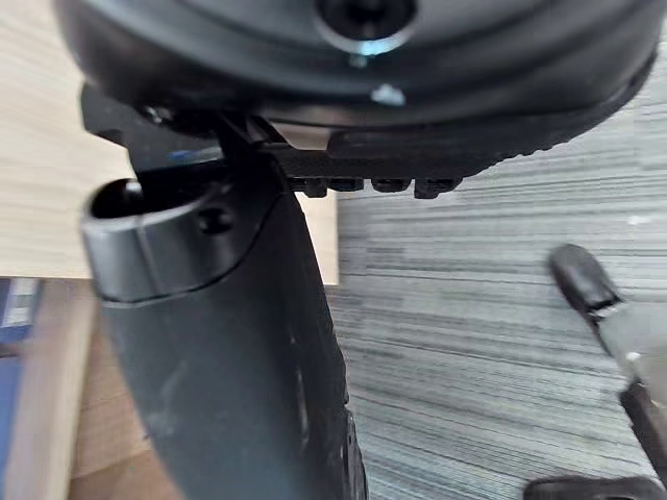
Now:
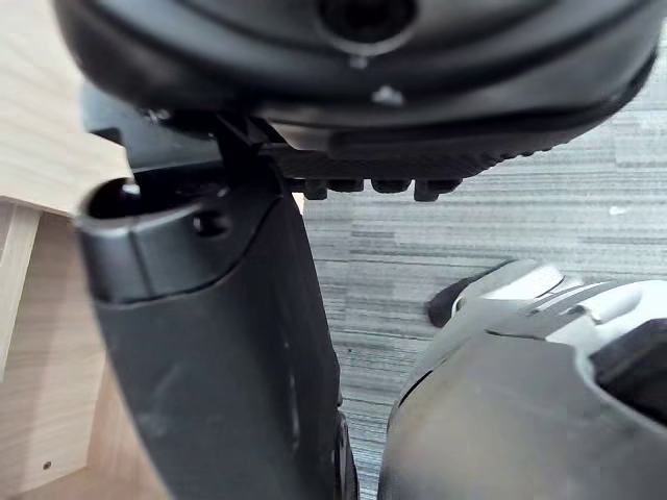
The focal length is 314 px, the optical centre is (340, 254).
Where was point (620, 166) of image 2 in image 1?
[646, 168]
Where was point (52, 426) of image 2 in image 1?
hidden
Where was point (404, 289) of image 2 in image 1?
[414, 301]
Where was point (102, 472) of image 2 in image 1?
hidden
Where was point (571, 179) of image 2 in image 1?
[586, 187]
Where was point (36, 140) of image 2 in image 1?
hidden
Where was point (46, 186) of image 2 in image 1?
hidden
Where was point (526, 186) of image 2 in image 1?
[536, 197]
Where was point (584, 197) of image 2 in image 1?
[601, 206]
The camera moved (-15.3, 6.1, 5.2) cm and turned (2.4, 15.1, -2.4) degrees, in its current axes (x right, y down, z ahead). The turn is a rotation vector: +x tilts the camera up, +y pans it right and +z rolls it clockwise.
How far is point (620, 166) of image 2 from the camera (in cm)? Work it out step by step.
In image 1: (646, 168)
Lens distortion: small
With the camera's turn undone = (646, 168) rotated by (-2.4, -15.1, 2.4) degrees = (516, 205)
Shift in x = 516 − 620 = -104 px
Pixels from centre = 516 − 340 = 176 px
Depth = (focal length × move right − pixels from centre × move ahead) / shift = (314 × (-15.3) − 176 × 5.2) / (-104) = (-4804.2 − 915.2) / (-104) = -5719.4 / (-104) = 55.0 cm
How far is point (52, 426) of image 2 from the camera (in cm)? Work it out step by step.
In image 1: hidden, so can't triangulate
Depth ≈ 56.0 cm
